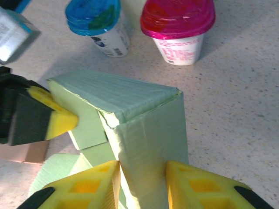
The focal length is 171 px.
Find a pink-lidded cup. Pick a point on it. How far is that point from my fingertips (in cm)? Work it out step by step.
Where the fingertips would meet: pixel (142, 169), depth ≈ 9.3 cm
Pink-lidded cup: pixel (178, 26), depth ≈ 21.0 cm
Forward = object depth - fingertip depth = 21.0 - 9.3 = 11.7 cm
Right of the fingertips ≈ 4.7 cm
Down from the fingertips ≈ -13.4 cm
Distance = √(forward² + right² + down²) = √(11.7² + 4.7² + (-13.4)²) = 18.4 cm
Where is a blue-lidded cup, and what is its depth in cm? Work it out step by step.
Position in the image: (98, 24)
Edges: (69, 29), (125, 29)
Size in the image = 125 - 69 = 56 px
True size ≈ 9.5 cm
Depth = focal length × true size / size in the image = 171 × 9.5 / 56 = 29.0 cm
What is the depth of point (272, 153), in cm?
22.5
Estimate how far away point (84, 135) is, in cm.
21.3
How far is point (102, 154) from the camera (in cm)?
20.8
